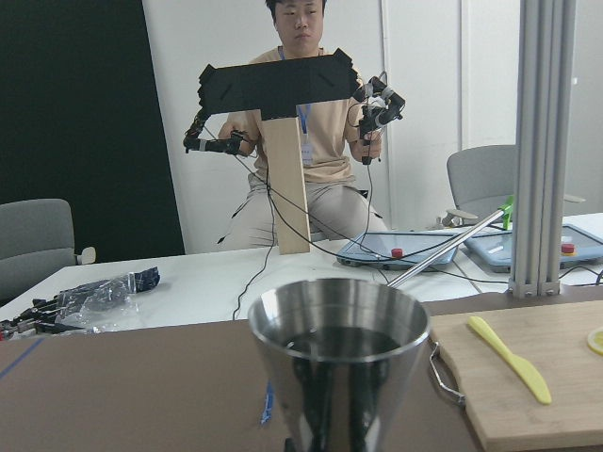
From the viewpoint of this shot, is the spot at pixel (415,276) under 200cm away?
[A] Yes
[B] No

[A] Yes

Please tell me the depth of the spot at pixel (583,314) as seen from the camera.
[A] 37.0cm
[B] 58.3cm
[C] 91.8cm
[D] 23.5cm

[B] 58.3cm

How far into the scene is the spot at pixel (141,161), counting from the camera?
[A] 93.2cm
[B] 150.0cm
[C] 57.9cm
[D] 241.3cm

[D] 241.3cm

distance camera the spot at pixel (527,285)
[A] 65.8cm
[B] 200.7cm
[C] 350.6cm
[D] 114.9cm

[A] 65.8cm

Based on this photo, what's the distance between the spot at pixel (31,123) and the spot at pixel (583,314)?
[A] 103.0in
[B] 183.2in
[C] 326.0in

[A] 103.0in

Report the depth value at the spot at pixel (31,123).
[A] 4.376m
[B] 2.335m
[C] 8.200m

[B] 2.335m

